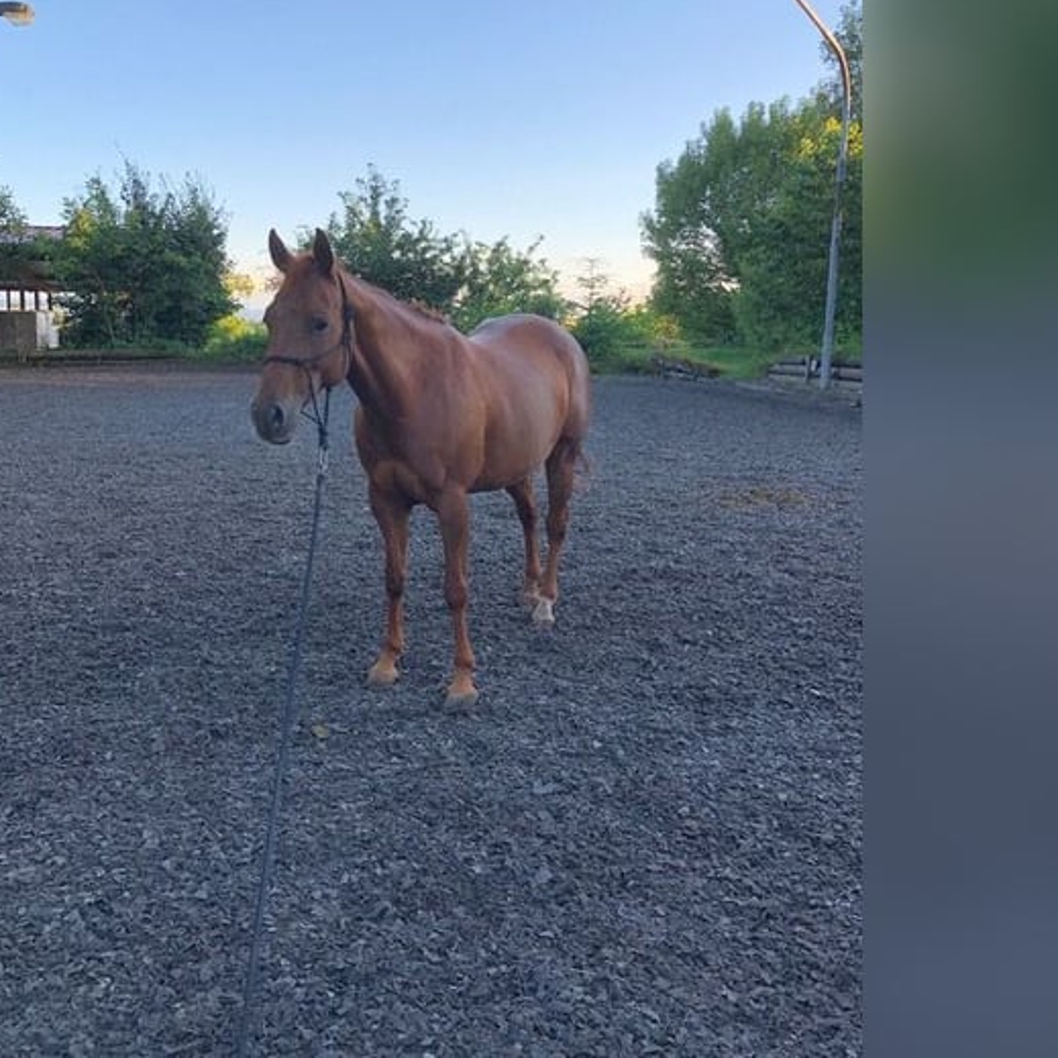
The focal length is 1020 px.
Operator: How long is the halter at its longest point? In meters, please.
Robot: ~0.74 metres.
Operator: Hey, how wide's the halter? In meters, please.
Robot: ~0.34 metres.
Operator: Not the pixel distance, the real one: how far is the horse near [431, 425] from the halter near [314, 365]? In meters, please.
Robot: ~0.71 metres.
